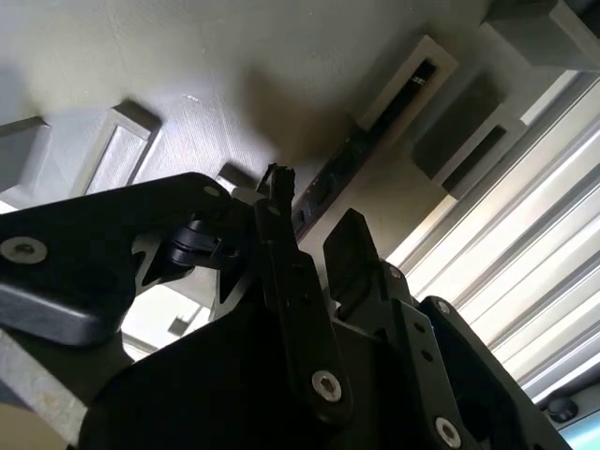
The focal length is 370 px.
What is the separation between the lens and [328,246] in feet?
0.496

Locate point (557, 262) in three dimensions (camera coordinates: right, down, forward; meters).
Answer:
(0.134, 0.020, 0.191)

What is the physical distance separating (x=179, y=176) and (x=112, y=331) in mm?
55

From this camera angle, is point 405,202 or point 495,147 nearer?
point 495,147

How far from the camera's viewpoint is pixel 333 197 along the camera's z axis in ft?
0.466

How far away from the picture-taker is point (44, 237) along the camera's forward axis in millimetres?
69

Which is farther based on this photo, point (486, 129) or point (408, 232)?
point (408, 232)

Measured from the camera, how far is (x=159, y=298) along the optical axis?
0.201 m

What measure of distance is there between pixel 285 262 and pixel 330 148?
78 mm

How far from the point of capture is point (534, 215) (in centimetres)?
17.8

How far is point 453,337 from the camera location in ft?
0.325

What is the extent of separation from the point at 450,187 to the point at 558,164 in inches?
2.58

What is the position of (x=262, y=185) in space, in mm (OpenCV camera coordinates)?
(-15, -17, 159)

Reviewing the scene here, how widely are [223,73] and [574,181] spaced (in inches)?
6.44

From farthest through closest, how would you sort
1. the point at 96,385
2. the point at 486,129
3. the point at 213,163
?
1. the point at 213,163
2. the point at 486,129
3. the point at 96,385

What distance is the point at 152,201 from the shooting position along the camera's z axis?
0.095m

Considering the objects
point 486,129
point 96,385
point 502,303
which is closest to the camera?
point 96,385

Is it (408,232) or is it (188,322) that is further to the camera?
(188,322)

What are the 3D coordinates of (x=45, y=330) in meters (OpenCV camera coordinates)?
(-0.042, 0.018, 0.061)

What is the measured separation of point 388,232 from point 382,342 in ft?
0.301

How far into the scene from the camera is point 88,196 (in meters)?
0.086

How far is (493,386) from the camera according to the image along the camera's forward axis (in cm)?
8.4

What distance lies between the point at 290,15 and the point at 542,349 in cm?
22.8
